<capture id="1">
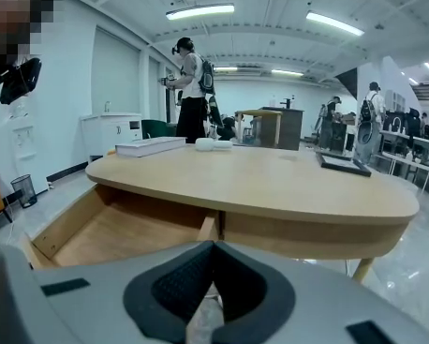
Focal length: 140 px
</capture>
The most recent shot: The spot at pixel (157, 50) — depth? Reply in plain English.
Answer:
Somewhere near 3.19 m.
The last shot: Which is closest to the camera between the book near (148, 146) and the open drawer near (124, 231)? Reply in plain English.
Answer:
The open drawer, it seems.
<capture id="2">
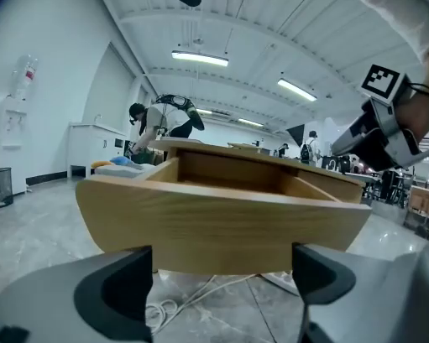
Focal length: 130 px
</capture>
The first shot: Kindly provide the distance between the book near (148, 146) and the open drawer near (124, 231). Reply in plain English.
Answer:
Close to 0.29 m.
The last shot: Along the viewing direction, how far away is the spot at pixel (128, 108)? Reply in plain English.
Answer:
I'd say 3.10 m.
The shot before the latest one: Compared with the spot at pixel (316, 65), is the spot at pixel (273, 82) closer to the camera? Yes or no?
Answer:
No.
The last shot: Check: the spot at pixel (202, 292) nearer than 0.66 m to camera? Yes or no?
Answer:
Yes.
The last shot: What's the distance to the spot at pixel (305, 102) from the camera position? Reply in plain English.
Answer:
Somewhere near 3.29 m.
